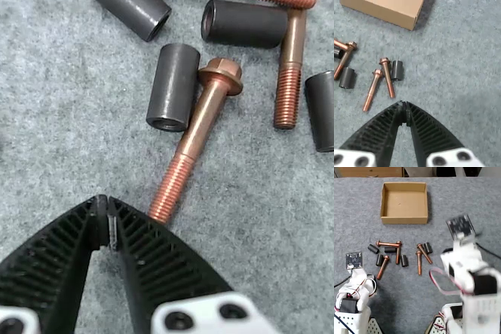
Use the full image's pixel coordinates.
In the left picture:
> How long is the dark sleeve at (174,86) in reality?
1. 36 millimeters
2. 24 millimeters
1
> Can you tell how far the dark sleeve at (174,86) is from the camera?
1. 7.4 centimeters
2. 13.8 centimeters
2
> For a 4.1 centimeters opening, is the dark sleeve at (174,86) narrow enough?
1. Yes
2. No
1
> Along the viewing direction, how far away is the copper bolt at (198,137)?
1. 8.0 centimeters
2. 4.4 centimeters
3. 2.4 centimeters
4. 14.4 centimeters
4
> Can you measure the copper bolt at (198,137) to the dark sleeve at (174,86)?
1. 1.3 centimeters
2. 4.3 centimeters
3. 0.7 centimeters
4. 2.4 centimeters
4
